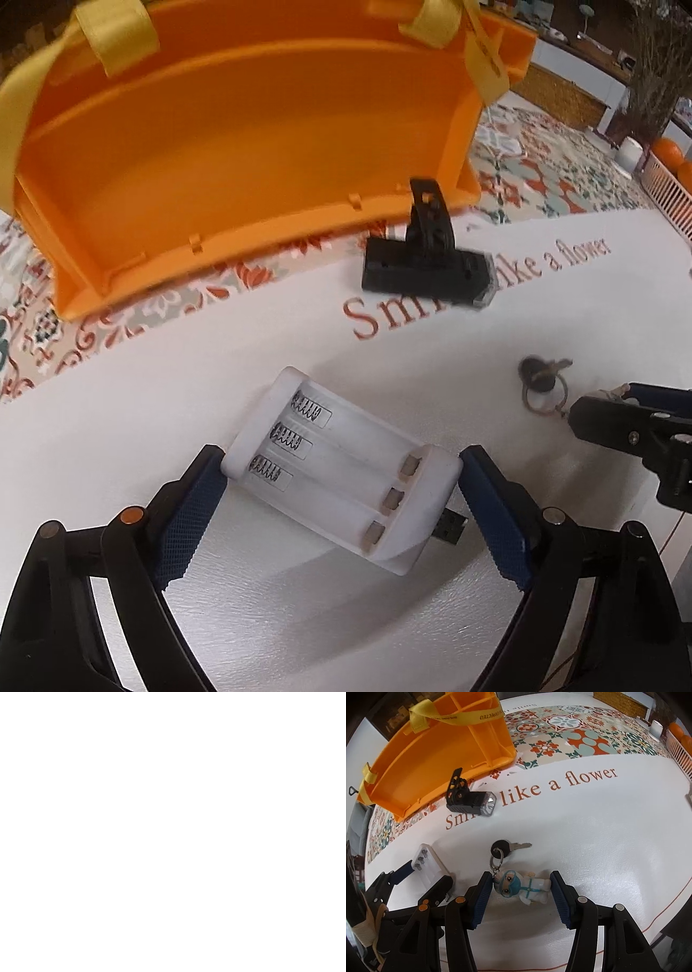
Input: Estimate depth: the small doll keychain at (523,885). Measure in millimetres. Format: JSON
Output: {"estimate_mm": 106}
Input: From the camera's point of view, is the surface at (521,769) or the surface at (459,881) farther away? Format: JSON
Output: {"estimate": "surface at (521,769)"}
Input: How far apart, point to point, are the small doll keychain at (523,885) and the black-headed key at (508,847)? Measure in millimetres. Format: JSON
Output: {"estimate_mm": 52}
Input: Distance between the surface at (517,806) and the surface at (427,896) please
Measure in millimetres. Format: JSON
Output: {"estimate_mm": 146}
